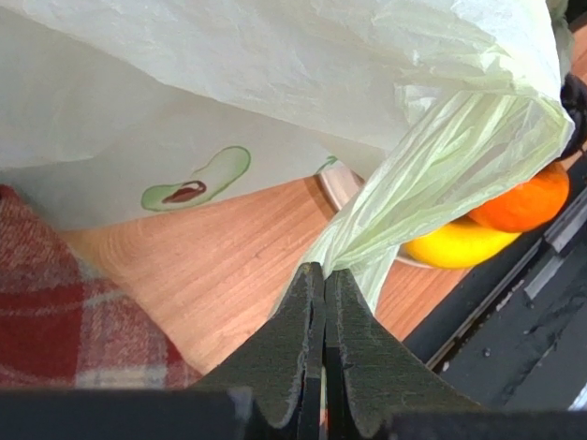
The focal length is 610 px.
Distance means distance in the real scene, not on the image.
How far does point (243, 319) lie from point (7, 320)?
0.147 meters

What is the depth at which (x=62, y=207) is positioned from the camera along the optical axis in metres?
0.311

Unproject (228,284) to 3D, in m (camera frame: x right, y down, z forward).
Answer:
(-0.039, 0.040, 0.381)

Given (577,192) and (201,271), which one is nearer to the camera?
(201,271)

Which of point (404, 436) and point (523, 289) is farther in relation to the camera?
point (523, 289)

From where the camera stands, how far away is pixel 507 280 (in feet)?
1.648

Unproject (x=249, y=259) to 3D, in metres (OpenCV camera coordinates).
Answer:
(-0.027, 0.025, 0.389)

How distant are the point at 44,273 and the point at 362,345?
0.692 feet

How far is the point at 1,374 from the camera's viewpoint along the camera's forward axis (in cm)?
29.8

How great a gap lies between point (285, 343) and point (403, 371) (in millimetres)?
21

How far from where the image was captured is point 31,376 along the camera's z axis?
29.5 centimetres

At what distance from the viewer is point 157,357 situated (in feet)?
1.019

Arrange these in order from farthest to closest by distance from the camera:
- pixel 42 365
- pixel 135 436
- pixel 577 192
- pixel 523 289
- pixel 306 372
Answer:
1. pixel 577 192
2. pixel 523 289
3. pixel 42 365
4. pixel 306 372
5. pixel 135 436

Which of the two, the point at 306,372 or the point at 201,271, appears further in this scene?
the point at 201,271

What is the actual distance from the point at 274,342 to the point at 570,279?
49.7 centimetres

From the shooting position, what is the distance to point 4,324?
0.273 m

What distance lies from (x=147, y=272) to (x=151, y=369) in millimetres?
67

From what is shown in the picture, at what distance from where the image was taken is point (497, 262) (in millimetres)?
502

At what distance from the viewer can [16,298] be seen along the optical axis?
268mm

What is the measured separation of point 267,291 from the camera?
39.3cm

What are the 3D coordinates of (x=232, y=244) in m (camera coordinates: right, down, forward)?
(-0.037, 0.015, 0.385)

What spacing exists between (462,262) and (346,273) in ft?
0.983

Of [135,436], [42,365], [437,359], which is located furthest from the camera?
[437,359]
